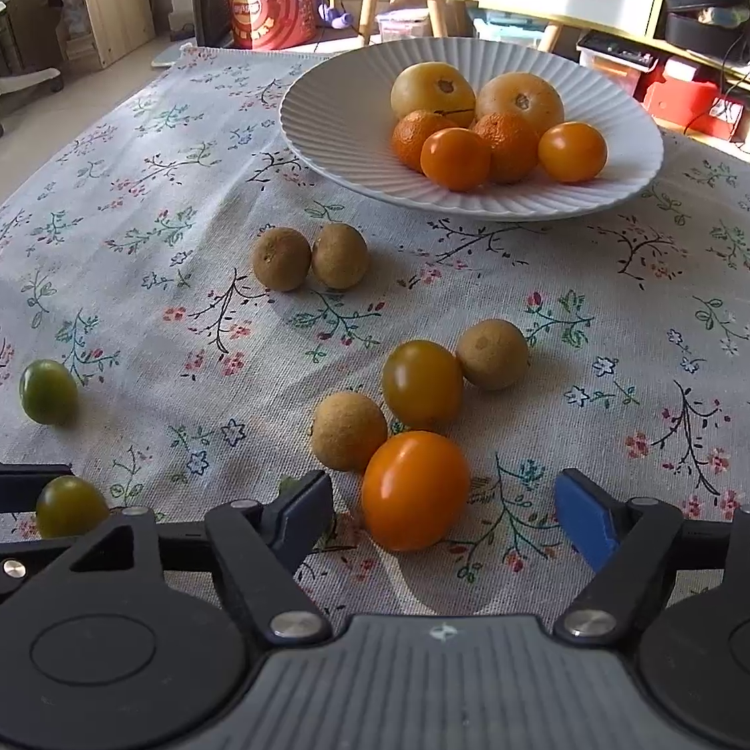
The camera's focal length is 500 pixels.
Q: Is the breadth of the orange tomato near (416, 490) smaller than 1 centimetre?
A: No
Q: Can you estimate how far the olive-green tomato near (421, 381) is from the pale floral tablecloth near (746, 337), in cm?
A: Approx. 15.8 centimetres
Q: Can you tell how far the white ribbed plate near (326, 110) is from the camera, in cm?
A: Approx. 24.3 centimetres
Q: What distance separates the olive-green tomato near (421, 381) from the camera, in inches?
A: Approx. 6.3 inches
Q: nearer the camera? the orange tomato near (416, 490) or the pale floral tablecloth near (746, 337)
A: The orange tomato
